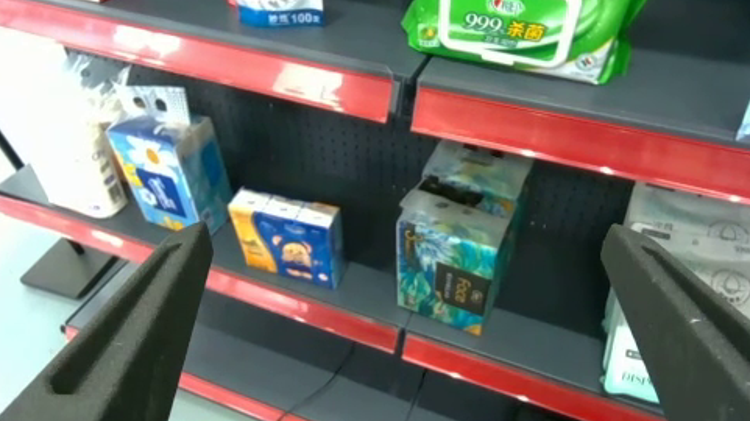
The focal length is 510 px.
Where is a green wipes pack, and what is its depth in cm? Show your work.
Position in the image: (537, 22)
Endpoints: (406, 28), (624, 28)
Apparent span = 624 − 406 = 218 px
Actual span ≈ 19.0 cm
Distance from the camera = focal length × actual span / apparent span = 510 × 19.0 / 218 = 44.4 cm
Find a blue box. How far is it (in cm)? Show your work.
Position in the image: (170, 159)
Endpoints: (131, 187), (222, 160)
Apparent span = √((222 − 131)² + (187 − 160)²) = 95 px
Actual span ≈ 15.0 cm
Distance from the camera = focal length × actual span / apparent span = 510 × 15.0 / 95 = 80.5 cm
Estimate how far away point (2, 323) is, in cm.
131.5
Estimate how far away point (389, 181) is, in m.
0.920
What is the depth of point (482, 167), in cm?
68.6
